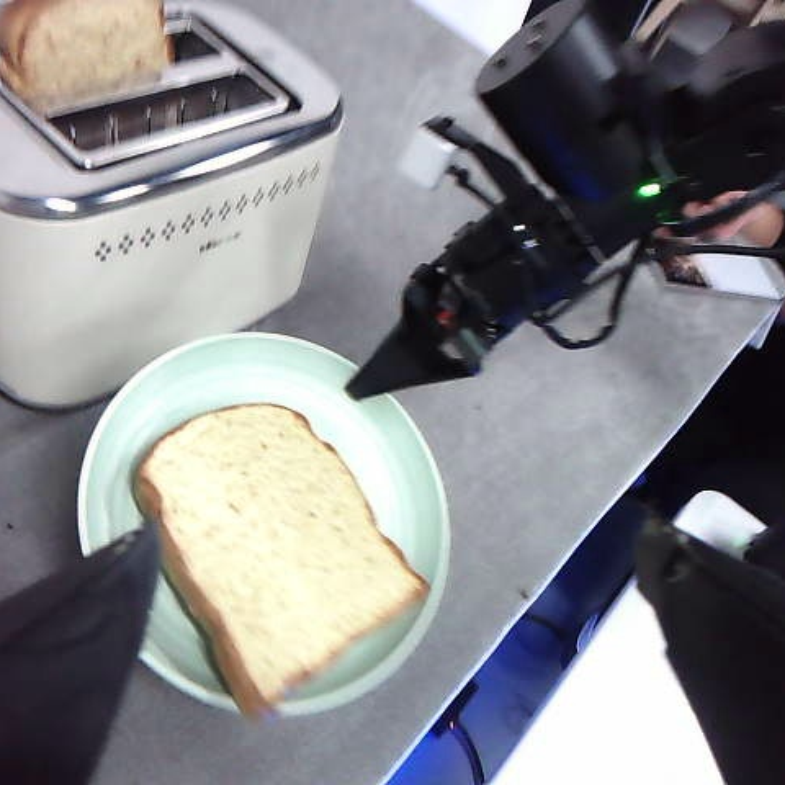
How far away from the fingertips is the round pale mint-green plate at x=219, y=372? [cm] Answer in JSON.
Answer: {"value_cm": 37.0}
What's the fingertip-to-target distance if the target is the toaster? [cm] Answer in JSON.
Answer: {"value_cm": 31.1}
For the tool to point directly at the bread at x=282, y=565, does it move up or down in the camera picture? Answer in JSON.
Answer: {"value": "down"}
is the bread at x=282, y=565 on the gripper's right side
Answer in JSON.
Answer: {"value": false}
